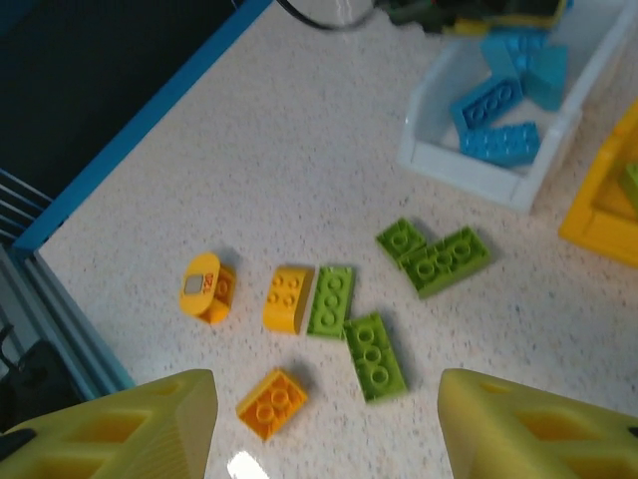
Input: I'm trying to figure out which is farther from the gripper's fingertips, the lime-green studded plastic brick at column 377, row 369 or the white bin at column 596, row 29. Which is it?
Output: The white bin
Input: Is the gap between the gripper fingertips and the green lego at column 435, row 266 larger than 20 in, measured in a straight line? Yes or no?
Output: No
